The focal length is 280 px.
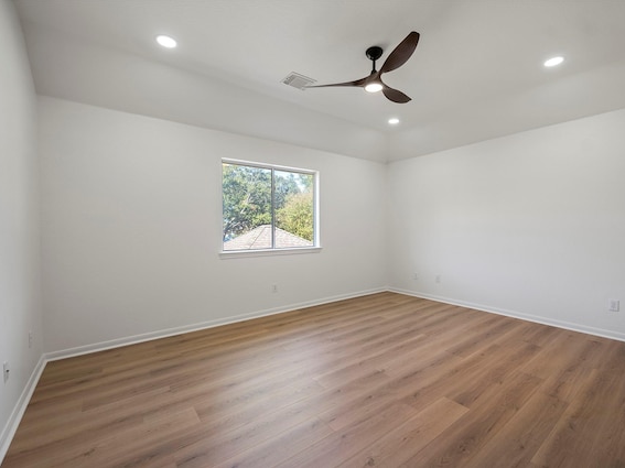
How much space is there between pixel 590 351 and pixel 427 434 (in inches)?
91.3

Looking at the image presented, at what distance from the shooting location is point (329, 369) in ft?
8.13

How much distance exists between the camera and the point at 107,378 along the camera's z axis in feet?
8.07

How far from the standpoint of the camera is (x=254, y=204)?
162 inches

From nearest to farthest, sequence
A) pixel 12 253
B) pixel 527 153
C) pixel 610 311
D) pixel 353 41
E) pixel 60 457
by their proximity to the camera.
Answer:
pixel 60 457
pixel 12 253
pixel 353 41
pixel 610 311
pixel 527 153

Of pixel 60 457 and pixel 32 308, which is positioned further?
pixel 32 308

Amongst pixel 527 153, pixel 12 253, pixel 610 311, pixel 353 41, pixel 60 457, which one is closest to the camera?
pixel 60 457

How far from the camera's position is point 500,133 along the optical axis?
12.6 ft

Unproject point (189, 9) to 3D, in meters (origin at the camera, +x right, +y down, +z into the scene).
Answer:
(-0.91, -1.67, 2.13)

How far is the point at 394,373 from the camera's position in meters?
2.36

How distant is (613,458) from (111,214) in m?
4.31

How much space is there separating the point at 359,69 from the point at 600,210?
10.5 ft

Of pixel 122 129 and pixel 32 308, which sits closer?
pixel 32 308

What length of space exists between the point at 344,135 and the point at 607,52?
3.01 m

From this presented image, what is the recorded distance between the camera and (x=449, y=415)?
181 cm

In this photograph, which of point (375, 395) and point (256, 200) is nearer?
point (375, 395)

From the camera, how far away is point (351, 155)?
4.99 m

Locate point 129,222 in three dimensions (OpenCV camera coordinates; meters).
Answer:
(-1.97, -0.12, 3.16)

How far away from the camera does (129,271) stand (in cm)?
316

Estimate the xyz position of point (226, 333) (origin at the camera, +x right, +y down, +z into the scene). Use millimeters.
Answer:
(-1012, 1182, 3409)

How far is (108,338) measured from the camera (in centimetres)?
305

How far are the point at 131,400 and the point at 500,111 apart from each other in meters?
4.89

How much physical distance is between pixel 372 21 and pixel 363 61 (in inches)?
20.9
